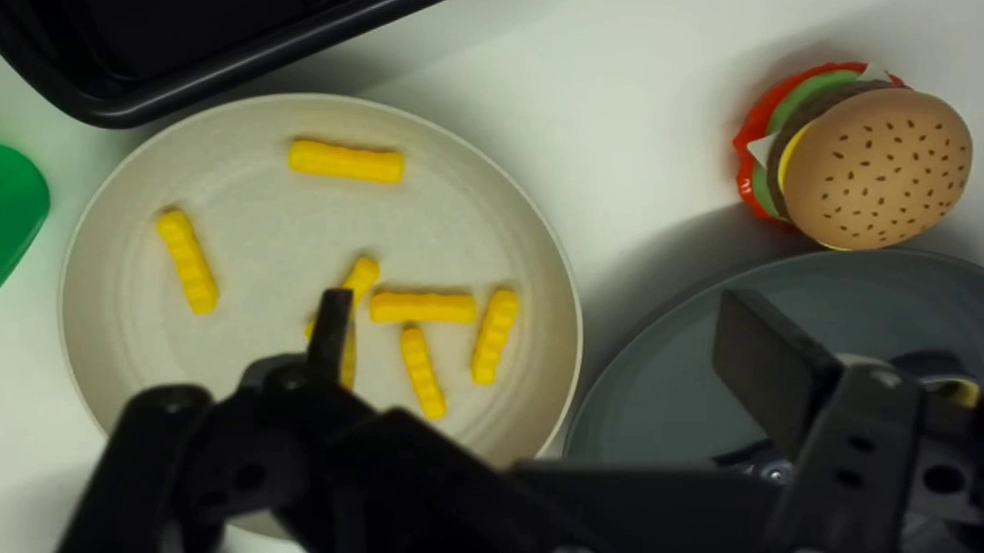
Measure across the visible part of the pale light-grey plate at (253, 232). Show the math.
Physical size ≈ 24.0 cm
Edge pixels: (69, 249), (575, 294)
Size in pixels = √((575 - 69)² + (294 - 249)²) = 508 px
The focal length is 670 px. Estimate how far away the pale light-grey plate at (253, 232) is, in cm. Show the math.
Depth = focal length · physical size / size in pixels = 670 · 24.0 / 508 = 31.7 cm
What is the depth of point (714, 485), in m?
0.09
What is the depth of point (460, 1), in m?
0.29
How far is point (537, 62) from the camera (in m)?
0.30
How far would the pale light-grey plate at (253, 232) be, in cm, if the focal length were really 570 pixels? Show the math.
Depth = focal length · physical size / size in pixels = 570 · 24.0 / 508 = 26.9 cm
